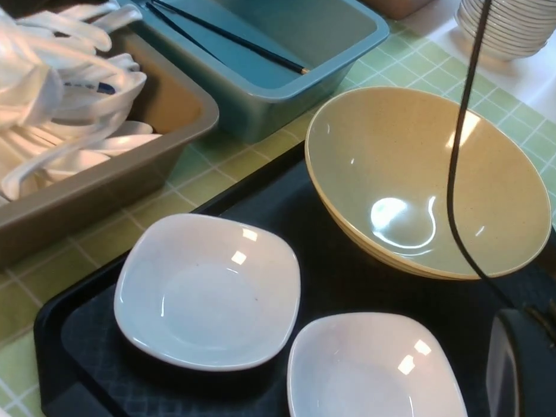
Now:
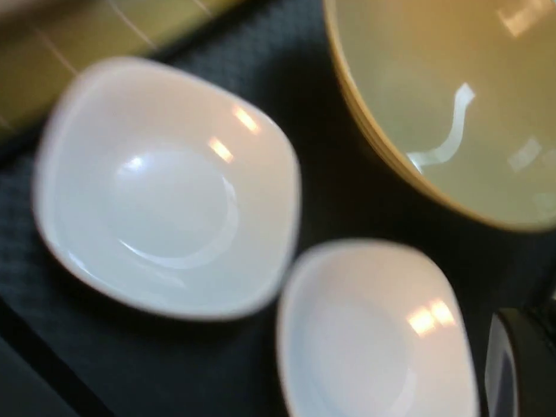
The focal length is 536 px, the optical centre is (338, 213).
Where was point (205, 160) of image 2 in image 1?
[232, 273]
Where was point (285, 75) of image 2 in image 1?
[292, 212]
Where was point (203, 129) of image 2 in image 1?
[228, 251]
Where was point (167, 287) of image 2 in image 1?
[202, 357]
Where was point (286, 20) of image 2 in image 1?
[291, 177]
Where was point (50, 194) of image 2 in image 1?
[122, 295]
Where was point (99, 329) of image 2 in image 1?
[155, 393]
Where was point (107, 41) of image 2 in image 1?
[166, 209]
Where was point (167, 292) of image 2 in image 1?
[202, 360]
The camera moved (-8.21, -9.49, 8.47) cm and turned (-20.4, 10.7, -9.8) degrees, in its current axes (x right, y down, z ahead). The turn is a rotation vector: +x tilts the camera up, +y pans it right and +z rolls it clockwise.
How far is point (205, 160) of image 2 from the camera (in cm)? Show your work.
Match in image 1: (232, 273)
Lens distortion: small
Without the rotation = (232, 273) rotated by (20.4, -10.7, 9.8) degrees = (125, 47)
Parallax in y = 47 - 160 = -113 px
Pixels from centre = 47 - 213 = -166 px
Depth = (focal length · move down - pixels from centre · move ahead) / parallax = (536 · (-9.49) - (-166) · 8.47) / (-113) = (-5086.64 - (-1406.02)) / (-113) = -3680.62 / (-113) = 32.6 cm
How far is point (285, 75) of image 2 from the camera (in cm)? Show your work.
Match in image 1: (292, 212)
Lens distortion: small
Without the rotation = (292, 212) rotated by (20.4, -10.7, 9.8) degrees = (199, -9)
Parallax in x = 199 - 285 = -86 px
Pixels from centre = 199 - 338 = -139 px
Depth = (focal length · move right - pixels from centre · move ahead) / parallax = (536 · (-8.21) - (-139) · 8.47) / (-86) = (-4400.56 - (-1177.33)) / (-86) = -3223.23 / (-86) = 37.5 cm
